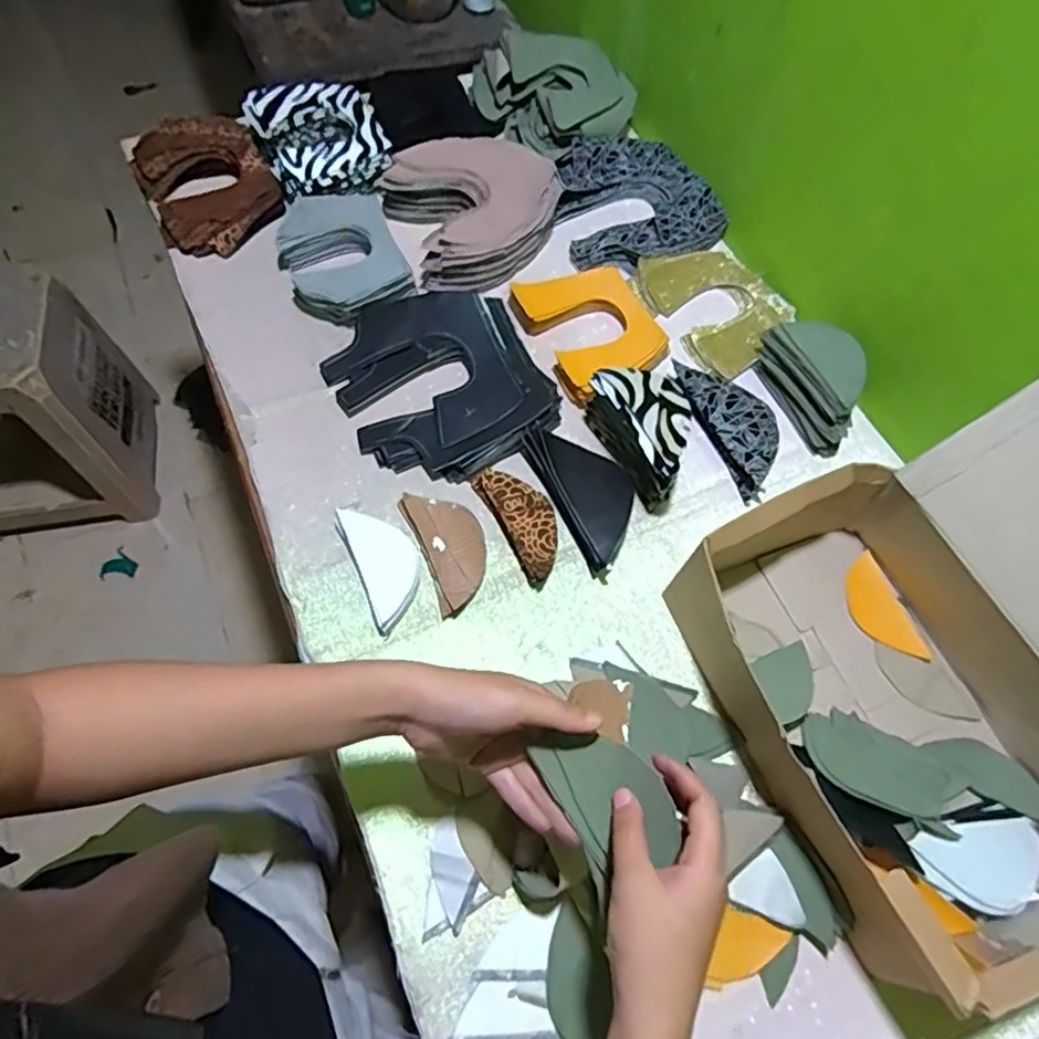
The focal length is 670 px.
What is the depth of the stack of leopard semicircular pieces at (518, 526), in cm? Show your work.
Edge pixels: (481, 471), (546, 580)
Physical span ≈ 11.6 cm
Span in pixels = sqrt((546 - 481)^2 + (580 - 471)^2) = 127 px
Depth = focal length * physical span / span in pixels = 670 * 11.6 / 127 = 61.2 cm
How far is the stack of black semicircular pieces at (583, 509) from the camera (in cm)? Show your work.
Edge pixels: (534, 429), (612, 563)
Physical span ≈ 14.4 cm
Span in pixels = sqrt((612 - 534)^2 + (563 - 429)^2) = 155 px
Depth = focal length * physical span / span in pixels = 670 * 14.4 / 155 = 62.2 cm
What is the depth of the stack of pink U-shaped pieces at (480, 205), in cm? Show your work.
Edge pixels: (377, 187), (561, 187)
Physical span ≈ 20.8 cm
Span in pixels = 561 - 377 = 184 px
Depth = focal length * physical span / span in pixels = 670 * 20.8 / 184 = 75.7 cm
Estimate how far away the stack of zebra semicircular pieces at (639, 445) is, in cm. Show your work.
Edge pixels: (592, 375), (671, 490)
Physical span ≈ 13.0 cm
Span in pixels = sqrt((671 - 592)^2 + (490 - 375)^2) = 140 px
Depth = focal length * physical span / span in pixels = 670 * 13.0 / 140 = 62.2 cm
